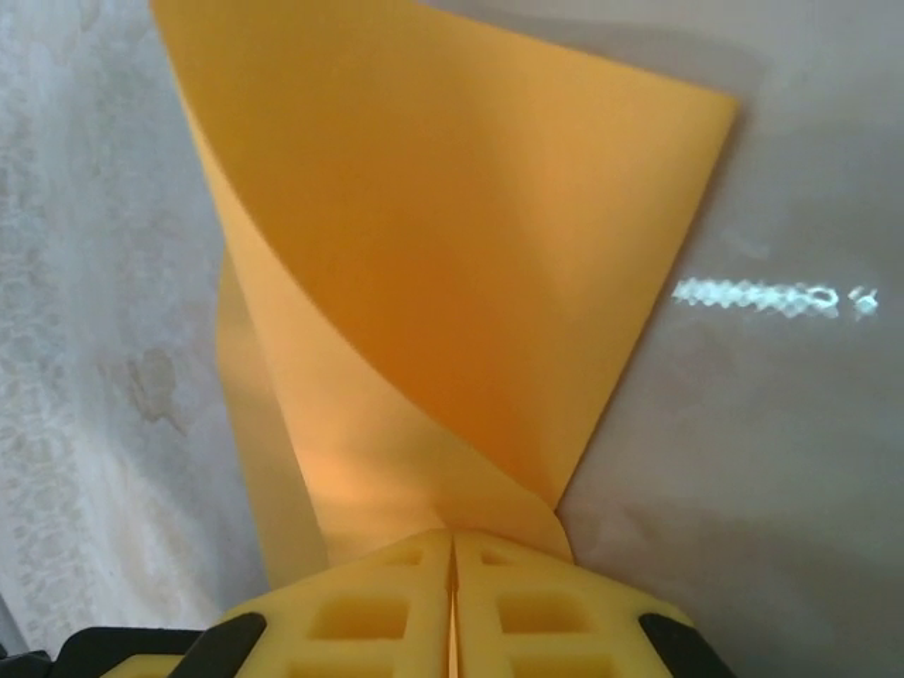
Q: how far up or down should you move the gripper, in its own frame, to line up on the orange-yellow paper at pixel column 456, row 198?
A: 5.7 cm up
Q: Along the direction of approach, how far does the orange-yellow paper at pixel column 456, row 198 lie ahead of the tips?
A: 1.3 cm
